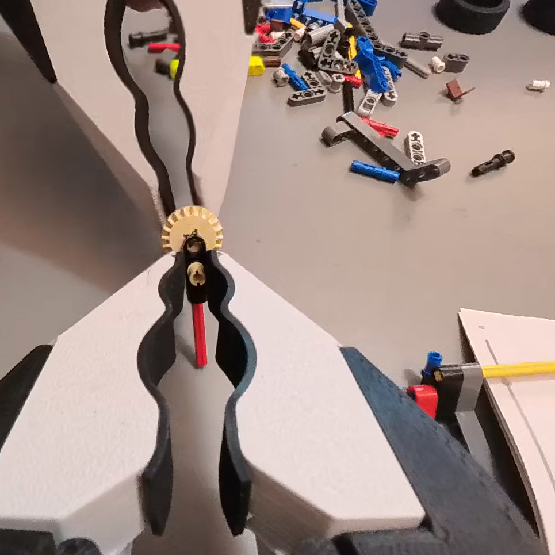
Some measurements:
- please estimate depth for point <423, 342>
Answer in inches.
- It's about 8 in away.
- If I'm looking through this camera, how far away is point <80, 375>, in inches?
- It's 3 in away.
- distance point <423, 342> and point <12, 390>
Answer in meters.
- About 0.17 m apart.
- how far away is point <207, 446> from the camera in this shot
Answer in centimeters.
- I'd estimate 16 cm.
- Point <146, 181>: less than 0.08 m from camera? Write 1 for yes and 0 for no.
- 0
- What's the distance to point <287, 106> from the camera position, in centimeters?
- Maybe 27 cm.
